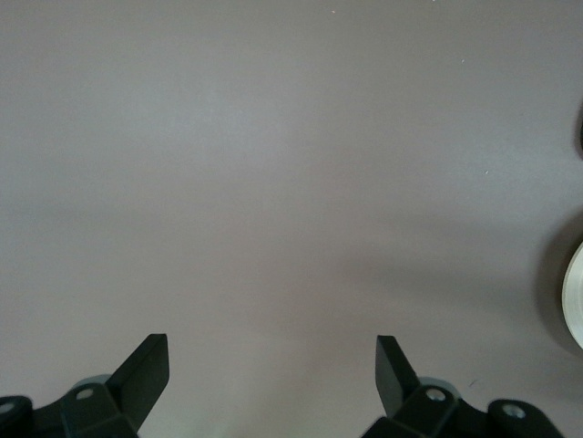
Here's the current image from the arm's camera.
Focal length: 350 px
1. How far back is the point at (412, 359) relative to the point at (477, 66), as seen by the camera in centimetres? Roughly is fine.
8 cm
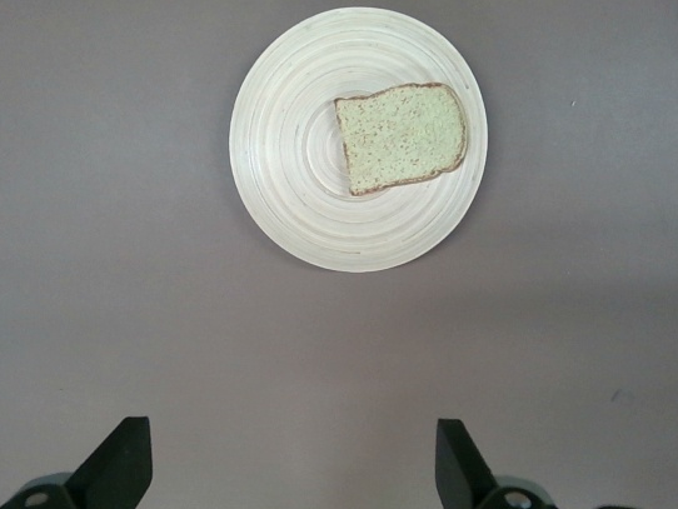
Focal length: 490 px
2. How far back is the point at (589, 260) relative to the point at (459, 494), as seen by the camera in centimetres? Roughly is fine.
49 cm
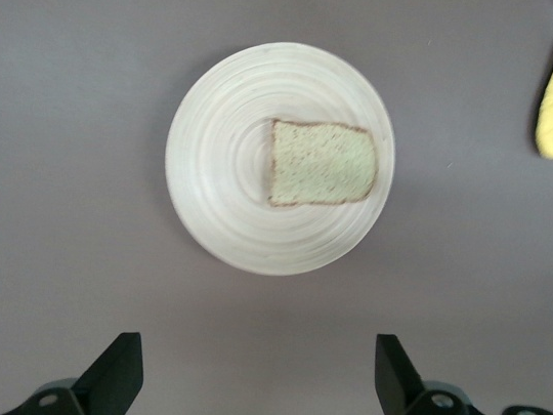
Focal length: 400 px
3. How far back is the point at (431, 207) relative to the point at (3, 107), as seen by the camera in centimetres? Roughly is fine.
12 cm
